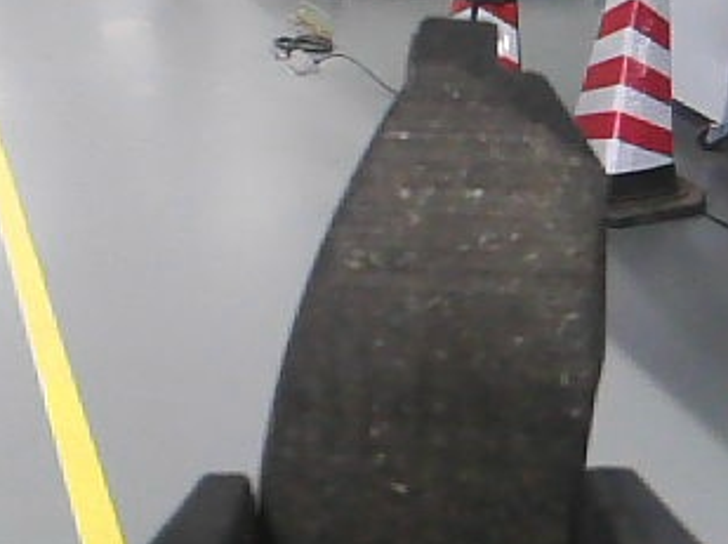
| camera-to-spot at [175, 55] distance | 11.7 feet |
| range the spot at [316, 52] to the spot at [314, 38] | 0.3 feet |
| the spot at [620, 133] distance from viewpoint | 8.6 feet |
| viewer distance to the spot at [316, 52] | 12.0 feet |
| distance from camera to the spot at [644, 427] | 6.3 feet |
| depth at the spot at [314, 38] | 12.2 feet |
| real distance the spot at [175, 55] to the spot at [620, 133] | 5.1 feet |
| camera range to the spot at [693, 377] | 6.8 feet |
